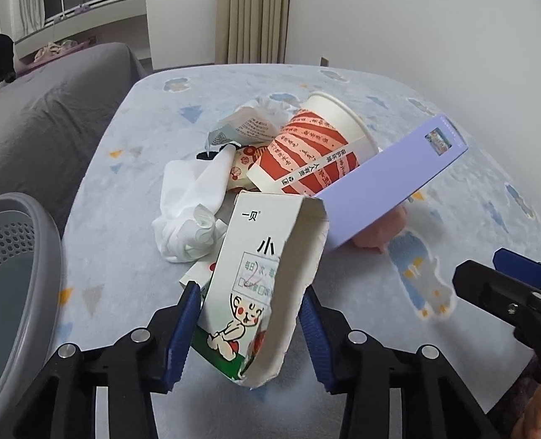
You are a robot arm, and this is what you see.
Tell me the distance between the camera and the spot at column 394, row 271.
18.2 centimeters
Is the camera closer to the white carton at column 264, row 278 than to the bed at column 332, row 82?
yes
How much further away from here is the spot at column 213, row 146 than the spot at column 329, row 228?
7.7 centimeters
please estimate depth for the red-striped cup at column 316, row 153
15.9 centimeters
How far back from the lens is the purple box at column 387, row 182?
13.7 centimeters
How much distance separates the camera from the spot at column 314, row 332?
8.8 centimeters
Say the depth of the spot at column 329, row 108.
15.7 centimeters
